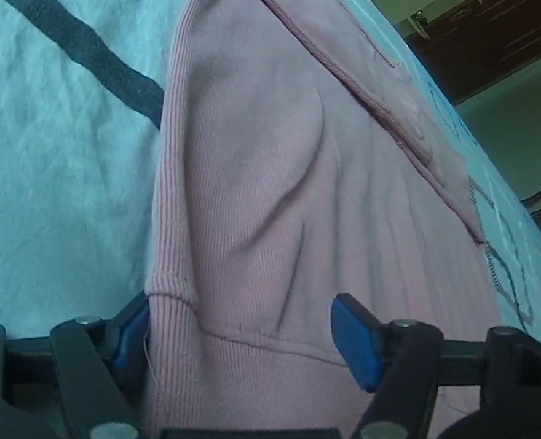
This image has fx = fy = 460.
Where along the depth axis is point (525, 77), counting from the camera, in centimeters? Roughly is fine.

about 341 centimeters

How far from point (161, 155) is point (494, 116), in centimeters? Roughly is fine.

about 394 centimeters

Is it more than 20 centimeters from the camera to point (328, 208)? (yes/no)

yes

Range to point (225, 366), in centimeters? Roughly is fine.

about 15 centimeters

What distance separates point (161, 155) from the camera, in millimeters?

about 167 millimeters

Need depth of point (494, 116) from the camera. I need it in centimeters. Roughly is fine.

about 349 centimeters

